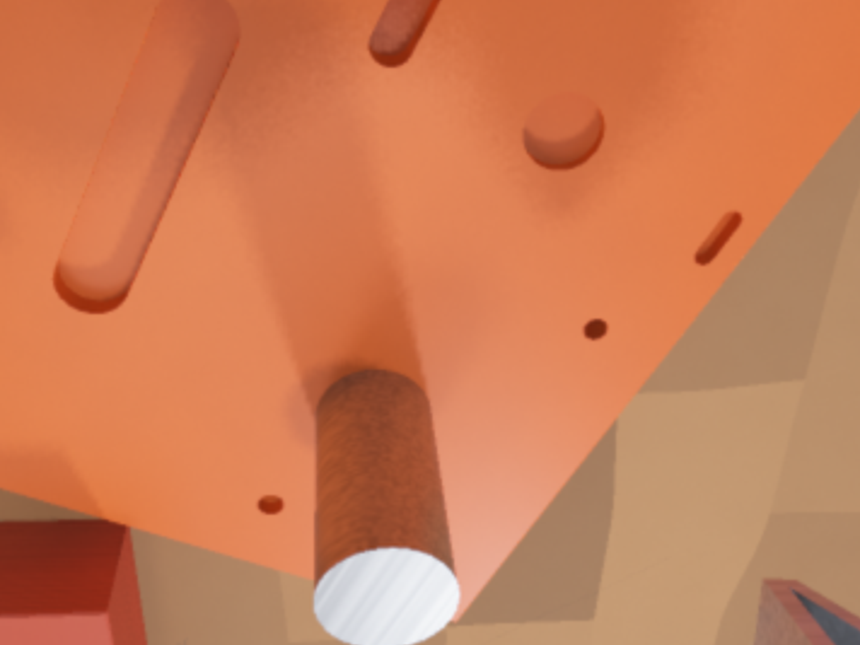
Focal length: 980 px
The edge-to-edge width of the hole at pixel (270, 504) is 6 mm.
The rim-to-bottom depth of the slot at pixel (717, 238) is 4 mm.
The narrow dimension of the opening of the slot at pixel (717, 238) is 5 mm.
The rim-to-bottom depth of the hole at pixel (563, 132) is 3 mm.
